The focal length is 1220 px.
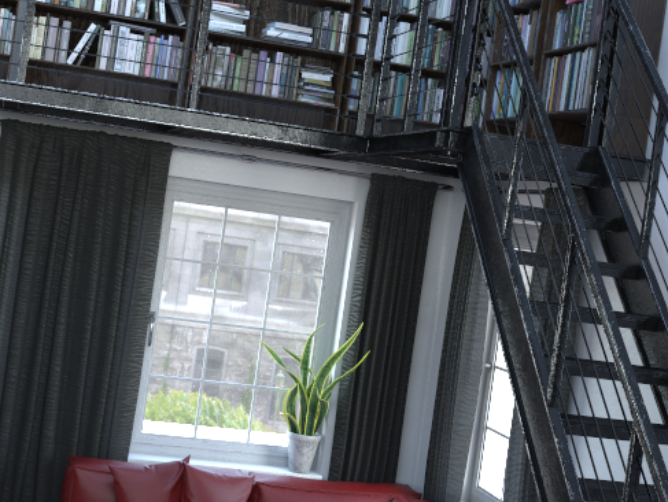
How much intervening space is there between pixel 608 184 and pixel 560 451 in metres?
1.50

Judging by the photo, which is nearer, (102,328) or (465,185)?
(465,185)

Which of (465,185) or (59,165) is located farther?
(59,165)

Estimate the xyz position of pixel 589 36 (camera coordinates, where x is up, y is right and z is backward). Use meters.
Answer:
(0.95, 1.13, -5.44)

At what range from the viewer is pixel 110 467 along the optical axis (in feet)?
20.7

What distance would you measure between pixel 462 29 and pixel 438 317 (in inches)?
102

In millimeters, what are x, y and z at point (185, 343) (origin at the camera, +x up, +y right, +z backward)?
(-536, -859, -7021)

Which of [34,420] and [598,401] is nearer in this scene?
[598,401]

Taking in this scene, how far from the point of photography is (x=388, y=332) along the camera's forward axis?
706cm

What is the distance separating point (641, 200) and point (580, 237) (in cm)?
148

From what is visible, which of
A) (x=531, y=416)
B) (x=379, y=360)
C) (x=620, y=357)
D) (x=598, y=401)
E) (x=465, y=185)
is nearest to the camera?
(x=620, y=357)

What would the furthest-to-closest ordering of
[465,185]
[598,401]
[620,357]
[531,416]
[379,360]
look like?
[379,360] > [598,401] > [465,185] > [531,416] > [620,357]

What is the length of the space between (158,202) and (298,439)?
1.59 metres

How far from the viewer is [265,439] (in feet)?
23.6

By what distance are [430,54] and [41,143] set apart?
7.28 ft

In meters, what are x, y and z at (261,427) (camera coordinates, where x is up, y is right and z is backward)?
(-1.03, -0.43, -7.17)

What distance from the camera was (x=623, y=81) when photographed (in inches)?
208

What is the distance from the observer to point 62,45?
6327 mm

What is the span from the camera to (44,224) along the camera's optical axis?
21.5ft

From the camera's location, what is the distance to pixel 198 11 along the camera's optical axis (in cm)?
650

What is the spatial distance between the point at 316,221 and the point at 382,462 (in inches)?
57.3

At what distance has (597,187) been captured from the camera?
5.06 metres

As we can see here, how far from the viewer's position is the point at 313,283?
7.20 metres
